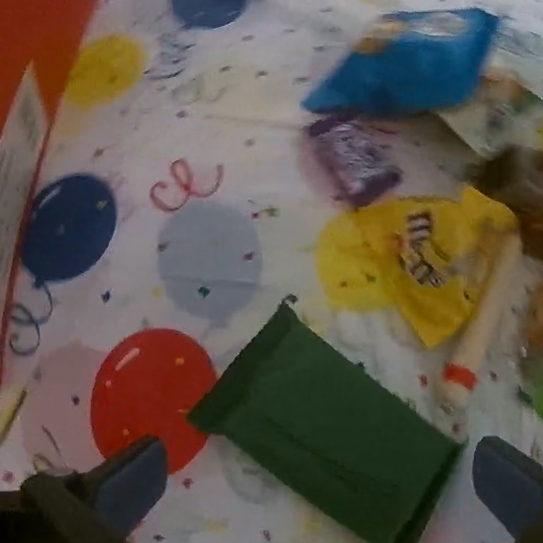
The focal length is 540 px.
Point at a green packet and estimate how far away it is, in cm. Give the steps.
Position in the image: (327, 430)
Endpoints: (234, 359), (428, 517)
Span in the image = √((428 - 234)² + (517 - 359)²) = 250 px
True span ≈ 8.8 cm
Distance from the camera = focal length × true span / span in the image = 540 × 8.8 / 250 = 19.0 cm
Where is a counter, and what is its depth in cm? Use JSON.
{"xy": [219, 259], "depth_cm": 19.3}
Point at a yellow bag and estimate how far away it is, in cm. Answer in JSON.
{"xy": [423, 259], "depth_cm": 18.9}
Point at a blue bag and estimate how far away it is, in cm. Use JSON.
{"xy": [407, 61], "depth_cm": 19.5}
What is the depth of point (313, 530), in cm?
17.3
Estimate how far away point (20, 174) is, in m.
0.163
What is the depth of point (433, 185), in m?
0.228
